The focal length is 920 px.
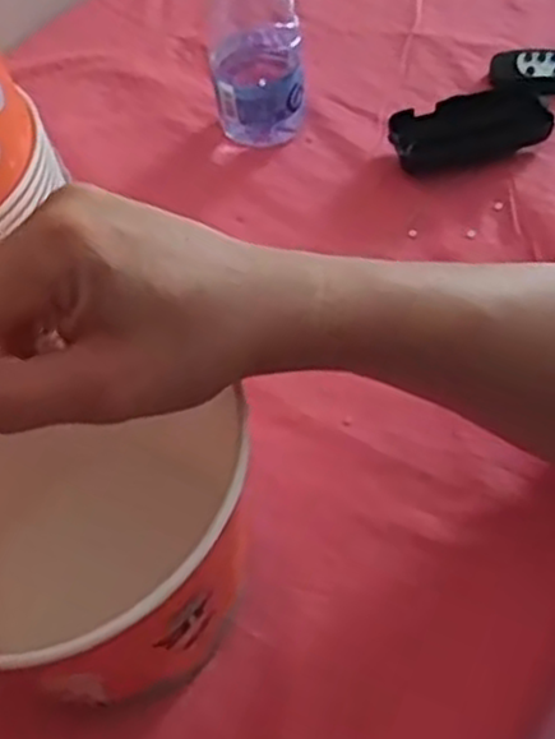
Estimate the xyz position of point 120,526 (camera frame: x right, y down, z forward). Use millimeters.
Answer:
(-82, 81, 493)

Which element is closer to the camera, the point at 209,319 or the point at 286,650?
the point at 209,319

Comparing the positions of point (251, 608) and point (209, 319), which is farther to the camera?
point (251, 608)

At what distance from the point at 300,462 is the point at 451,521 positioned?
0.283 ft

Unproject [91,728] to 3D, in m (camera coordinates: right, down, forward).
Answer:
(-0.083, 0.159, 0.431)

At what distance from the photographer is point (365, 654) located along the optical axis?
45.9 cm

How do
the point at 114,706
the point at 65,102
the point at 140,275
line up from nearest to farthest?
1. the point at 140,275
2. the point at 114,706
3. the point at 65,102

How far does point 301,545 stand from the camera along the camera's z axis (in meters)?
0.481

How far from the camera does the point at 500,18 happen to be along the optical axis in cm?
70.4

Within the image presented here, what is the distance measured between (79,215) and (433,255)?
1.023 feet

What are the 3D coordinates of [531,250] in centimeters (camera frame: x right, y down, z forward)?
(16.1, -7.5, 57.1)

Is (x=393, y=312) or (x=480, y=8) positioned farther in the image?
(x=480, y=8)

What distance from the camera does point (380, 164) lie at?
63.4 centimetres

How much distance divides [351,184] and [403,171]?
0.037 metres

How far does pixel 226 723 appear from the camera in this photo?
1.459ft

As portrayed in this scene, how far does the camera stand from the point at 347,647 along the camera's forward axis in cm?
45.9

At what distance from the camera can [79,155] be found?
652 millimetres

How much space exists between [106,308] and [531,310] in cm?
18.3

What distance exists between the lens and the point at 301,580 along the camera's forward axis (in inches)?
18.56

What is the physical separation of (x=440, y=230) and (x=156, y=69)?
0.267 m

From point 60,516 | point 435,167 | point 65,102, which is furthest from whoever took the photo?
point 65,102

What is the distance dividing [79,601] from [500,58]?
46.9cm

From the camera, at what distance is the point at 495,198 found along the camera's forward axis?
1.954 ft
